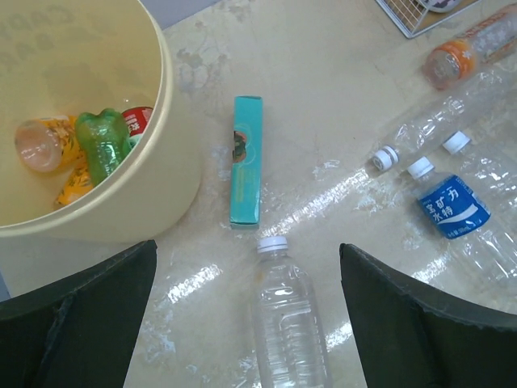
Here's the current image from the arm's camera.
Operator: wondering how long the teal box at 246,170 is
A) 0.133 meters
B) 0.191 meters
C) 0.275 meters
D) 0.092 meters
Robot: B
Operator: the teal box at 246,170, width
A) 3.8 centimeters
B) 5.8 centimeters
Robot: A
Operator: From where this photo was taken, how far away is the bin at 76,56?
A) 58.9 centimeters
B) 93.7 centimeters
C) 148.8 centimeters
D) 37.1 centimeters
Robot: D
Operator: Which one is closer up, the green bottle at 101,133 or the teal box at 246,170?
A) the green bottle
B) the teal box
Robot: A
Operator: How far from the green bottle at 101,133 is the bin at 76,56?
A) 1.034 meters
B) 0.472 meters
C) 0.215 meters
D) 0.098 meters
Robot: D
